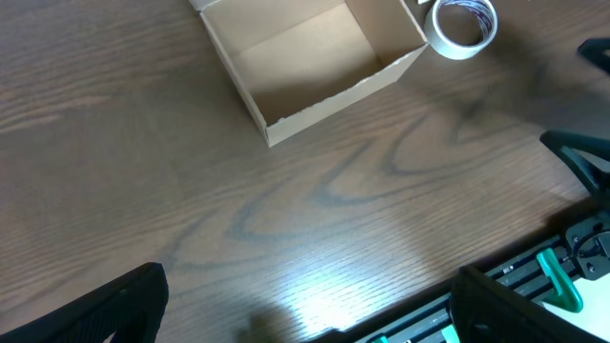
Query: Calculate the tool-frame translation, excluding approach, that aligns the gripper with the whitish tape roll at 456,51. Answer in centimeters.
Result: You'd move 19.5 cm right and 3.6 cm up.
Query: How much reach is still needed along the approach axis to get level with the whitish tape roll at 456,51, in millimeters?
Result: Still 363 mm.
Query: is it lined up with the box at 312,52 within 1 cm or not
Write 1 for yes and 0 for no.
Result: 0
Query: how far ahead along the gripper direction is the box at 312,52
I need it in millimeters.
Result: Close to 366 mm.
